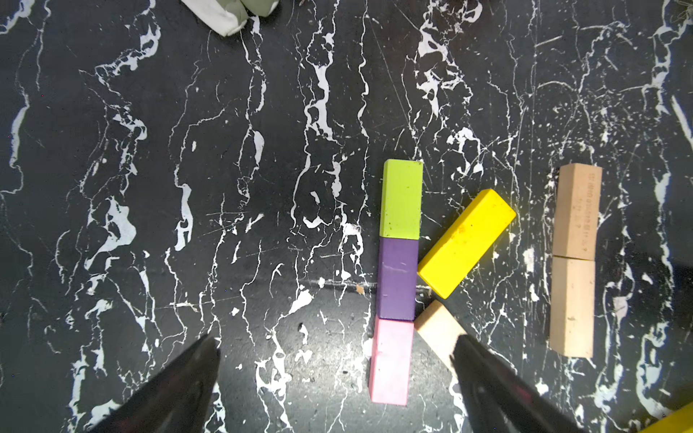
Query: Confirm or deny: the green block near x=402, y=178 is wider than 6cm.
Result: no
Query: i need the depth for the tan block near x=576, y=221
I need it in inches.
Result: It's roughly 8.0in from the lens.
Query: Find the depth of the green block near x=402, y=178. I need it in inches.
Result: It's 7.8in away.
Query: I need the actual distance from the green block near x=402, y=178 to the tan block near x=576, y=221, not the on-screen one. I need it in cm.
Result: They're about 15.2cm apart.
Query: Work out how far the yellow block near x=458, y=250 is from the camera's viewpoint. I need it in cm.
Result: About 19.7cm.
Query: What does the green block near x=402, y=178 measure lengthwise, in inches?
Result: Roughly 2.4in.
